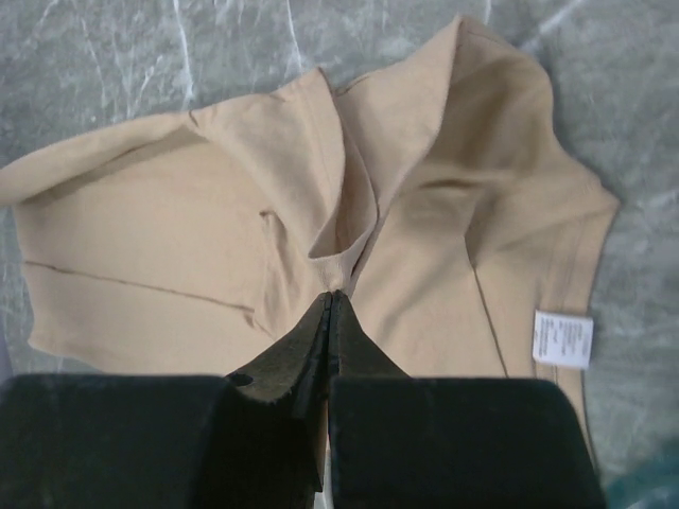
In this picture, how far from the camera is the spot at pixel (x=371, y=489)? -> From the look of it, the spot at pixel (x=371, y=489) is 0.029 m from the camera.
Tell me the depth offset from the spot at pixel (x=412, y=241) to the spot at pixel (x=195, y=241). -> Behind the spot at pixel (x=412, y=241), at a greater camera distance, sits the spot at pixel (x=195, y=241), by 0.118 m.
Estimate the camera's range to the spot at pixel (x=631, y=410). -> The spot at pixel (x=631, y=410) sits 0.238 m from the camera.
